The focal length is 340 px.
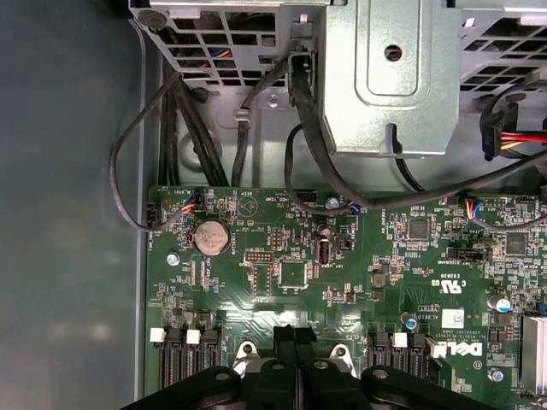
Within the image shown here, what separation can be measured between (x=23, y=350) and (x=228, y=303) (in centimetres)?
10.9

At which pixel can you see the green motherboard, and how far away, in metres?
(359,283), 0.201 metres

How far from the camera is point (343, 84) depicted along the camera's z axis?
0.392 feet

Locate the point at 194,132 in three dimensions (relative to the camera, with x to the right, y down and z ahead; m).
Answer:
(-0.049, -0.048, 0.209)

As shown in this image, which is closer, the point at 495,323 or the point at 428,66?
the point at 428,66

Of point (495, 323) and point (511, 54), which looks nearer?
point (511, 54)

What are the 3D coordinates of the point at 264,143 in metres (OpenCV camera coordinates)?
(-0.006, -0.042, 0.216)

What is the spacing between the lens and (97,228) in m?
0.154

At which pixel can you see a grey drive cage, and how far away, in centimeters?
(385, 77), 11.9 centimeters

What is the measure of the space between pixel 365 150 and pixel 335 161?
95mm

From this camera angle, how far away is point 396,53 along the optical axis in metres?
0.119

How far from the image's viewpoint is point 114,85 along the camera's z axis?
0.165 metres

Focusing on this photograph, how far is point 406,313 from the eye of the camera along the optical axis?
0.200 metres

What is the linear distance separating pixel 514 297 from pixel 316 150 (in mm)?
163

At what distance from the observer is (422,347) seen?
7.29 inches

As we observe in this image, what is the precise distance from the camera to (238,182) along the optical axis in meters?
0.216

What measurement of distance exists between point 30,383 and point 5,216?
2.30 inches

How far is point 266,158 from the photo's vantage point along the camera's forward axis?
21.6 cm

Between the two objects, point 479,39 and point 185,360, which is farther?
point 185,360
